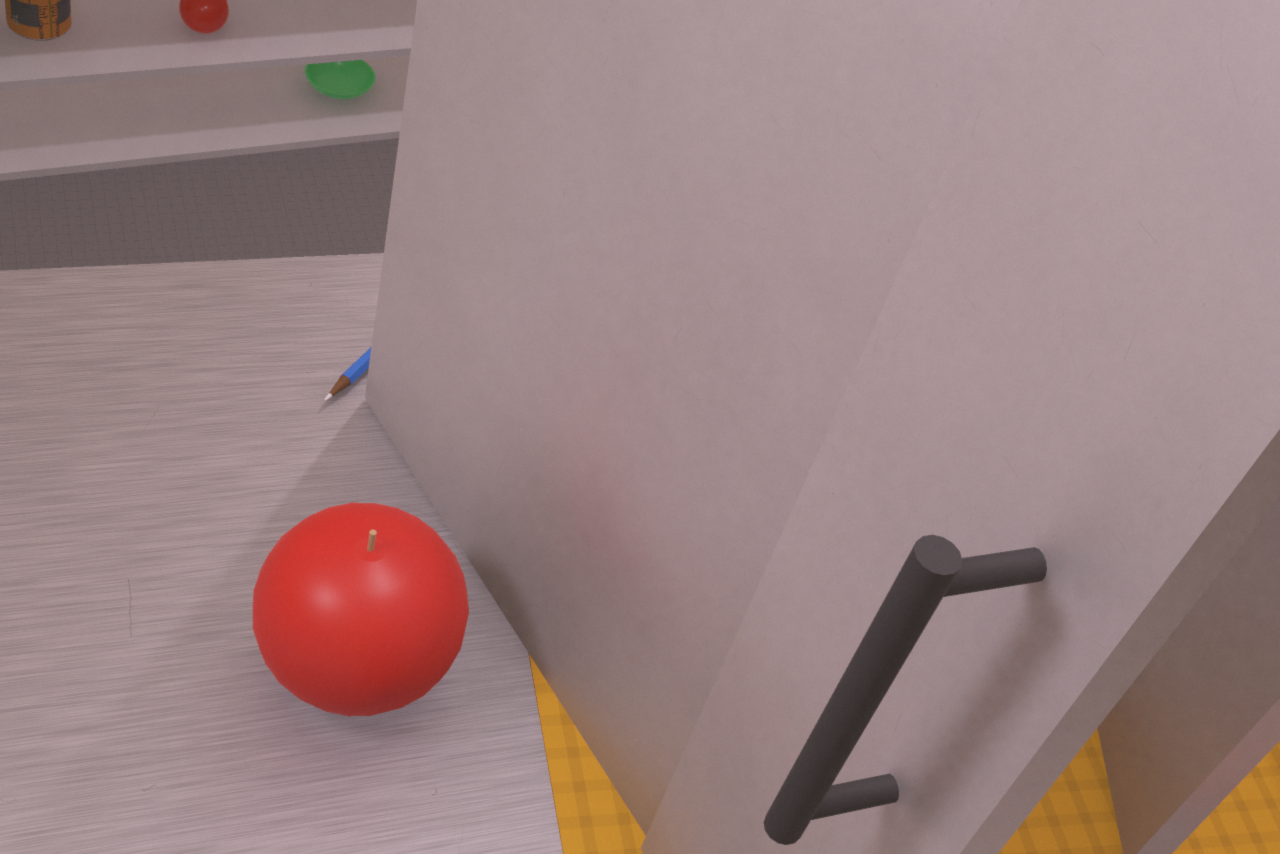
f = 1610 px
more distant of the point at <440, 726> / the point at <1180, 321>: the point at <440, 726>
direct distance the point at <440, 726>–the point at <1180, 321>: 412 millimetres
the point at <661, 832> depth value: 607 millimetres
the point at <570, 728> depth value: 662 millimetres
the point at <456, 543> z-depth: 715 millimetres
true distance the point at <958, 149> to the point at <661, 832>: 323 millimetres
